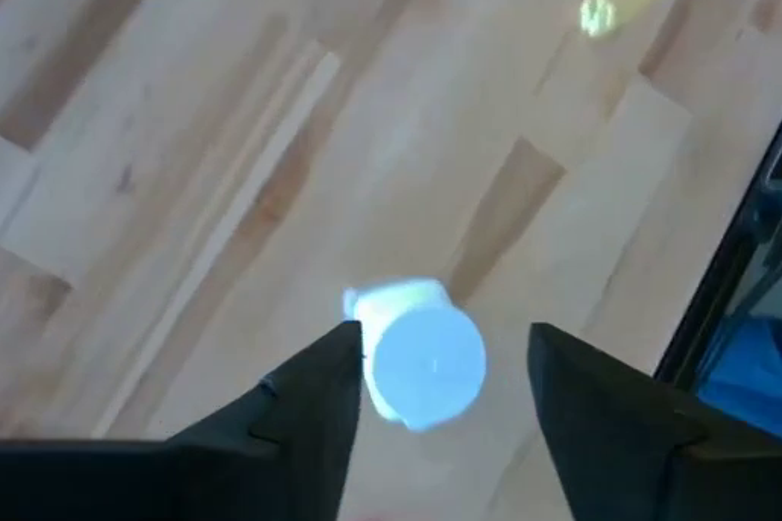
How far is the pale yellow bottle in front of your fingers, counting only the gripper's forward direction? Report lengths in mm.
199
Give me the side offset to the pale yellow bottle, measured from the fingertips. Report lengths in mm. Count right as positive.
+96
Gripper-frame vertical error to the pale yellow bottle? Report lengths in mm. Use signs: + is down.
-91
